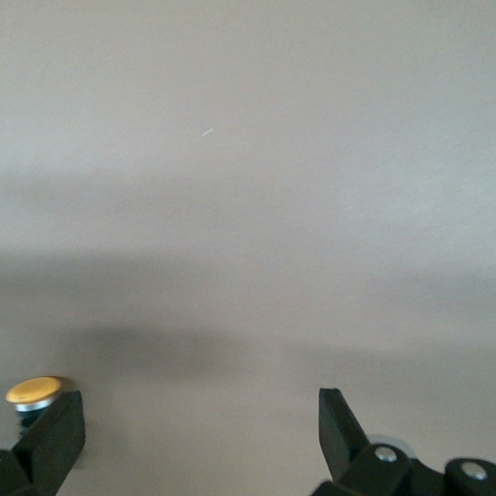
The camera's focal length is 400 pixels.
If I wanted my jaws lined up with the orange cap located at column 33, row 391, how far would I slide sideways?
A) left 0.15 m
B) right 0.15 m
A)

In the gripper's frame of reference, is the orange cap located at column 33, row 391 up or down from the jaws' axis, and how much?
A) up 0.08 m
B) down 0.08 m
B)

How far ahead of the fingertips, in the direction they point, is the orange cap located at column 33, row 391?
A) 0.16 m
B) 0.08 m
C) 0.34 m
A)

